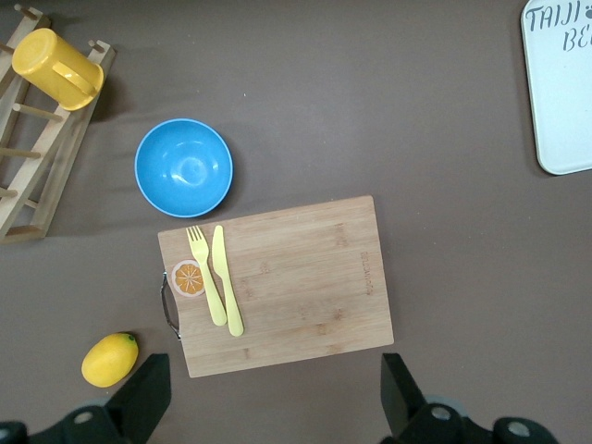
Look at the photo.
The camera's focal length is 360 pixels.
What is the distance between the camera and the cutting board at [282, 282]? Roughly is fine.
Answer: 55 centimetres, roughly.
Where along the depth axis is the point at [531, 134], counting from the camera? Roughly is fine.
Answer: It's about 54 centimetres away.
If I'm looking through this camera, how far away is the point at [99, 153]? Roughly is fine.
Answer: 54 centimetres or so.
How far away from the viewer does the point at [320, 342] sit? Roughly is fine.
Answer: 56 centimetres.
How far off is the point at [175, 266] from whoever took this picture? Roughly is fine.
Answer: Roughly 55 centimetres.
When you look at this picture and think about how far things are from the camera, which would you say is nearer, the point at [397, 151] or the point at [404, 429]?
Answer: Should be the point at [404, 429].
